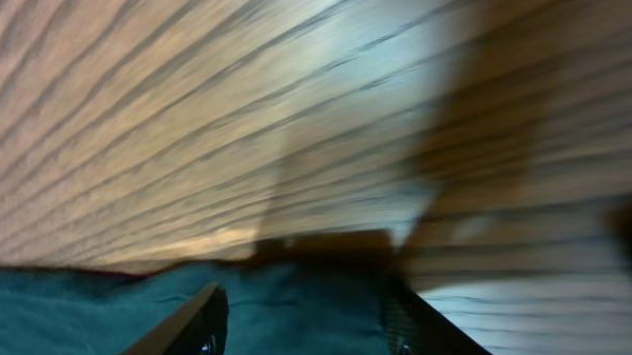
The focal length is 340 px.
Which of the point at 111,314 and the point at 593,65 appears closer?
the point at 593,65

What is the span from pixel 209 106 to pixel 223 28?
0.070 ft

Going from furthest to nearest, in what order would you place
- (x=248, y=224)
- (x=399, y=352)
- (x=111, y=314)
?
(x=111, y=314) > (x=248, y=224) > (x=399, y=352)

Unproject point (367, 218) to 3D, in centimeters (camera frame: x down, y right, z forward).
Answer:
(1.1, 1.4, 9.3)

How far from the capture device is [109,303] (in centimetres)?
15.1

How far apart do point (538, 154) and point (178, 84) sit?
0.090 metres

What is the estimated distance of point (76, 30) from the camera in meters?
0.097

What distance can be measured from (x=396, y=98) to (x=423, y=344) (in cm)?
5.2

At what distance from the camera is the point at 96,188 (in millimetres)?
125

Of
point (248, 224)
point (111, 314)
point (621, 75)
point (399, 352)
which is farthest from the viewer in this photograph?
point (111, 314)

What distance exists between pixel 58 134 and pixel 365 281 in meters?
0.118

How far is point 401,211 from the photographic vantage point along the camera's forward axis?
8.9 centimetres

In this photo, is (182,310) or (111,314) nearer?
(182,310)

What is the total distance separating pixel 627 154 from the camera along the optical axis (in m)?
0.068

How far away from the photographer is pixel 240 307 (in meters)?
0.125

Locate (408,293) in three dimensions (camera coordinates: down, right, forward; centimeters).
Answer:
(2.9, 2.3, 8.5)

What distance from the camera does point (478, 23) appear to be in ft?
0.218

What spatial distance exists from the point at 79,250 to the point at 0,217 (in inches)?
1.93

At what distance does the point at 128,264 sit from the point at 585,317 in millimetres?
154

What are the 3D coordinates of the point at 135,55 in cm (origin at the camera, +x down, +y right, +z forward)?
(-3.5, -5.1, 9.4)

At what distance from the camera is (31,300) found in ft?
0.587

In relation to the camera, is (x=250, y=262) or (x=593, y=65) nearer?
(x=593, y=65)

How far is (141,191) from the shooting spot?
11.7 centimetres
